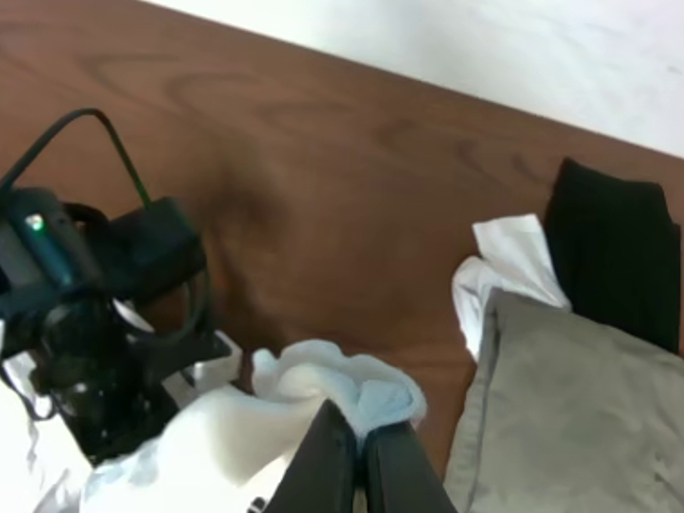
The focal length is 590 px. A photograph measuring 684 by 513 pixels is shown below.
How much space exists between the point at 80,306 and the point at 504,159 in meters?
0.507

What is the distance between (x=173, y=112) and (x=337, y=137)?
0.181 metres

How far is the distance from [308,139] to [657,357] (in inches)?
16.73

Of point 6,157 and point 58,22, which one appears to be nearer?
point 6,157

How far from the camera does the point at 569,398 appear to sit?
0.528 metres

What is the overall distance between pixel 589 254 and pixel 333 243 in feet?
0.932

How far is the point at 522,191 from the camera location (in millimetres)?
670

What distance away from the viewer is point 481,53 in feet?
2.096

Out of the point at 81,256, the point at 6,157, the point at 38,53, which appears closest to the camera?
the point at 81,256

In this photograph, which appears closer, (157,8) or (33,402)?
(33,402)

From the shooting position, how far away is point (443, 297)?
0.610m

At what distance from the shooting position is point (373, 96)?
68.4 centimetres

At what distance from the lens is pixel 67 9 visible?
659mm

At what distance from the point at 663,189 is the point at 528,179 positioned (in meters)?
0.175

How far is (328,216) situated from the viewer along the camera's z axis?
2.037 ft

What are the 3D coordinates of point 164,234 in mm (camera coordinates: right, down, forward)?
(-118, -15, 395)

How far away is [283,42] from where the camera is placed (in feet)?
2.267

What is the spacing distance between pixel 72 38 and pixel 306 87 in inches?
10.43

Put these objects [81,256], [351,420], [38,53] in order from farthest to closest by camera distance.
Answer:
[38,53]
[81,256]
[351,420]

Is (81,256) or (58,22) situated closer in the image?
(81,256)

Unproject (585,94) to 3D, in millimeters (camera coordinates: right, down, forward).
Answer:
(285, -189, 662)

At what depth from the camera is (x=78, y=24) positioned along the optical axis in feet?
2.149

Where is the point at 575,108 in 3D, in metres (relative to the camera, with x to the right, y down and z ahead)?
(0.283, -0.179, 0.689)
